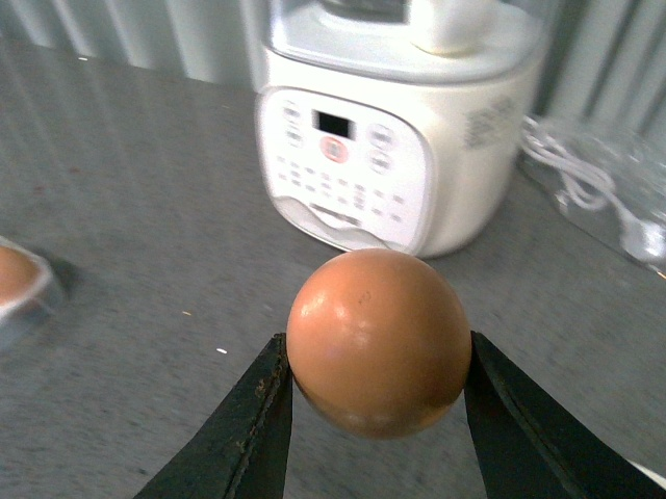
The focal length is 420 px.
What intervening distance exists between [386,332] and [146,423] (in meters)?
0.249

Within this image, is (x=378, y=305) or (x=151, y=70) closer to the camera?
(x=378, y=305)

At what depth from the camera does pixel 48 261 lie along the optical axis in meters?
0.385

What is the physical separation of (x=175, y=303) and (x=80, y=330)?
7.4 centimetres

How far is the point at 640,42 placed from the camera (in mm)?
386

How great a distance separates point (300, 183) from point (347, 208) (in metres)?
0.045

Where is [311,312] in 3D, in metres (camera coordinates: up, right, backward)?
(-0.012, -0.005, -0.086)

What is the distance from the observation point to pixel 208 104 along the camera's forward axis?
2.091ft

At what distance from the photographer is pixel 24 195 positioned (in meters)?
0.467

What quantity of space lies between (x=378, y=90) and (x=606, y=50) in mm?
302

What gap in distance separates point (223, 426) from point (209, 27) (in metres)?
0.699

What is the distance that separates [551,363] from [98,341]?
337mm

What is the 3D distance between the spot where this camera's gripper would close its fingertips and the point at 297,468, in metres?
0.182

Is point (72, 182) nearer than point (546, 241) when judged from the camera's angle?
No

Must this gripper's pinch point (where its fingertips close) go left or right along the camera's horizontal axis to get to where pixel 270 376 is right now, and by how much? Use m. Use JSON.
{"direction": "left", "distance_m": 0.020}

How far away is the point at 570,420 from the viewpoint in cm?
7.0

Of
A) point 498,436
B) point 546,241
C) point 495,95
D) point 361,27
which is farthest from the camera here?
point 546,241

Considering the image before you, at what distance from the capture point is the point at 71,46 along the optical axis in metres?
0.790

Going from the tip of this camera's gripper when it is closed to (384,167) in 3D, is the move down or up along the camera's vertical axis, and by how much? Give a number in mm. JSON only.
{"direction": "up", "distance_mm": 81}

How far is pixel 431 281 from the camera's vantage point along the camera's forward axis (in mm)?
89

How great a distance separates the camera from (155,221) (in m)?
0.426

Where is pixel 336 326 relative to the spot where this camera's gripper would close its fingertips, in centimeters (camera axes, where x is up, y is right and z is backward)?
(0.8, -0.7, 1.8)

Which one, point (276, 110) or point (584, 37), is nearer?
point (276, 110)

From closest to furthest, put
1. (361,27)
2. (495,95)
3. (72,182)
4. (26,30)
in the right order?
(495,95) → (361,27) → (72,182) → (26,30)

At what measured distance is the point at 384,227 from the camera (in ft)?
1.026

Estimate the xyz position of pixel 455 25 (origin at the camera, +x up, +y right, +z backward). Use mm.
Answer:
(134, 71, -239)

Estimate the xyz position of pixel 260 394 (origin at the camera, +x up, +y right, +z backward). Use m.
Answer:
(-0.026, -0.013, -0.075)
